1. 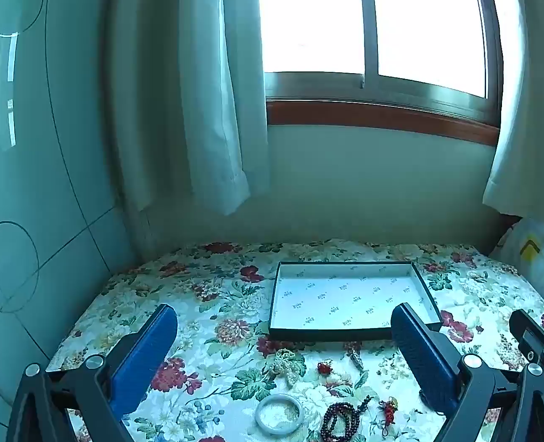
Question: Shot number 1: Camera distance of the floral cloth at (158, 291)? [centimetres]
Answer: Approximately 56.9 cm.

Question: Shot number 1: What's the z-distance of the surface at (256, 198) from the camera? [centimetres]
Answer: Approximately 79.6 cm.

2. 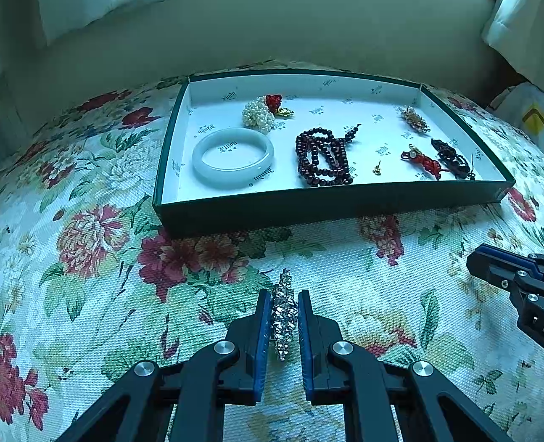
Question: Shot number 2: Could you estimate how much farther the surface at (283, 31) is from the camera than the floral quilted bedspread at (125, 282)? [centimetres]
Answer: Approximately 27.6 cm.

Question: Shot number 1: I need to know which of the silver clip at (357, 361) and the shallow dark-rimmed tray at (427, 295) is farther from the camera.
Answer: The shallow dark-rimmed tray.

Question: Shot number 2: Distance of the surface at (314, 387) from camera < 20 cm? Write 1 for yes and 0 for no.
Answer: 1

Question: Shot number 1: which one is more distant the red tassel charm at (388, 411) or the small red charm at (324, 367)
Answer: The small red charm.

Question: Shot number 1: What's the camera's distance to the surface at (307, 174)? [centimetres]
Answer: Approximately 75.7 cm.

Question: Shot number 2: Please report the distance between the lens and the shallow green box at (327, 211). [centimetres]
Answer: Approximately 17.0 cm.

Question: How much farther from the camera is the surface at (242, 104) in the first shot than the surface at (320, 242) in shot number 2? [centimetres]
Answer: 42.0 cm.

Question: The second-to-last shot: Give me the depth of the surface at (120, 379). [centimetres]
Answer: Approximately 6.4 cm.

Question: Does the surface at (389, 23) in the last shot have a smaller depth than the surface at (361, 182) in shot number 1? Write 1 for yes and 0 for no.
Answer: 1

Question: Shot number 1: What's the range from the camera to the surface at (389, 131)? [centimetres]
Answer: Approximately 68.0 cm.

